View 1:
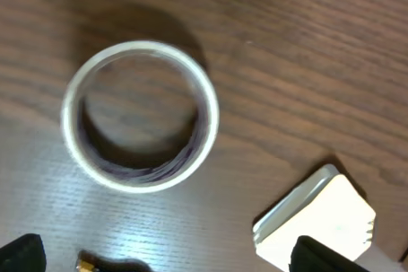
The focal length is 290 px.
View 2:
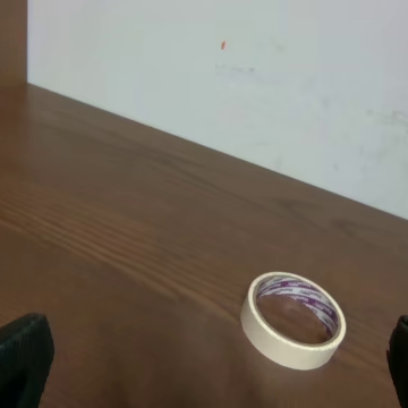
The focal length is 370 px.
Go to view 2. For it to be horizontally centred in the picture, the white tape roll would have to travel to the left.
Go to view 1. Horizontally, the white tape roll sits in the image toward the left.
